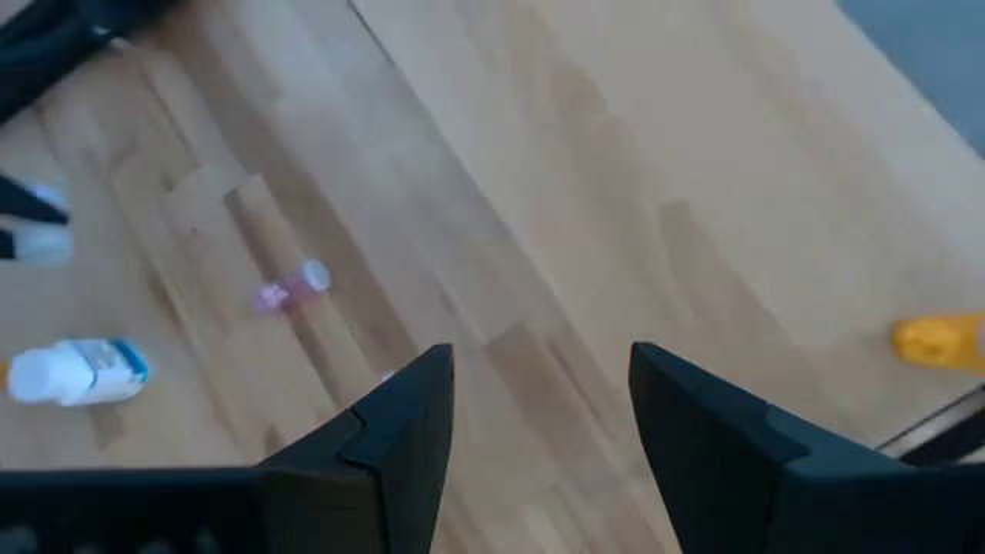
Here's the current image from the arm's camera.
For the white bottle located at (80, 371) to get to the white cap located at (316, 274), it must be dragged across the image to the right.
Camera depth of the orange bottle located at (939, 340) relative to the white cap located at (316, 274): closer.
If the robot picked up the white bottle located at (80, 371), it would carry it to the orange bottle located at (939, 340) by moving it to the right in the frame.
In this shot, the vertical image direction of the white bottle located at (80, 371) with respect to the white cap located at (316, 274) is down.
